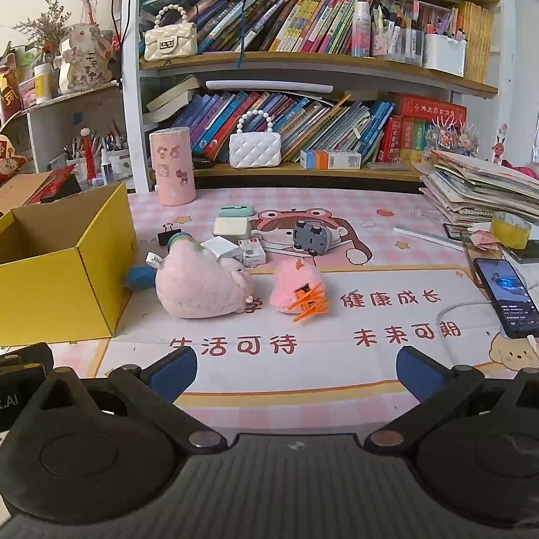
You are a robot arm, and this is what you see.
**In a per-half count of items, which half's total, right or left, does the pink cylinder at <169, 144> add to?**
left

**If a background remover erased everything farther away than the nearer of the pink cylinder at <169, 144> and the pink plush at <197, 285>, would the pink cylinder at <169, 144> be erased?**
yes

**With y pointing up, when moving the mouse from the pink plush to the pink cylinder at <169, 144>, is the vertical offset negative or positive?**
positive

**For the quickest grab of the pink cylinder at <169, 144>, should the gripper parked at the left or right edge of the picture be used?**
left

